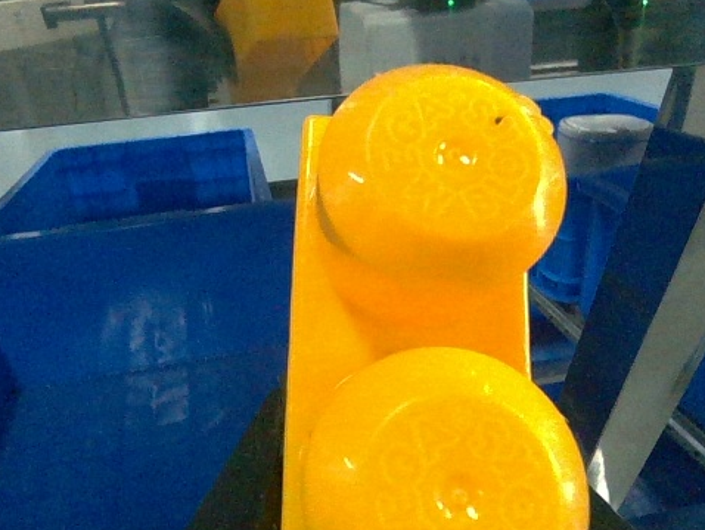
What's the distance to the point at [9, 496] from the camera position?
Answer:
approximately 48 centimetres
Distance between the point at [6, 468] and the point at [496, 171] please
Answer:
approximately 58 centimetres
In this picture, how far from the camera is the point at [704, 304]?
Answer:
approximately 24 centimetres
